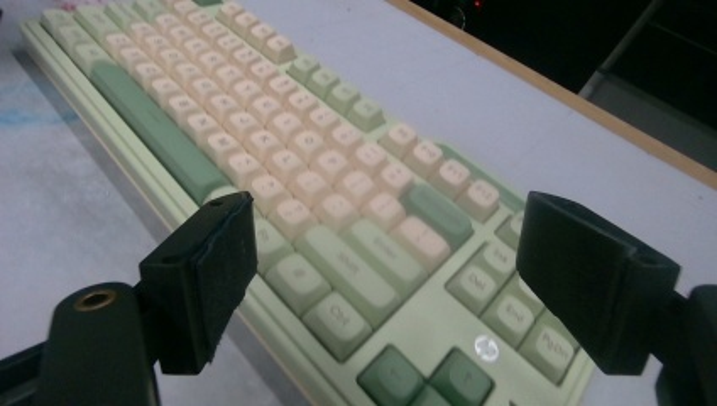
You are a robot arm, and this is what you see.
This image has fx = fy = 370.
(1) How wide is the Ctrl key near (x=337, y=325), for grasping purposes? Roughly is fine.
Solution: 2 centimetres
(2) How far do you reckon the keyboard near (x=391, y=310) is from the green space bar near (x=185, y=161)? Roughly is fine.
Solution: 12 centimetres
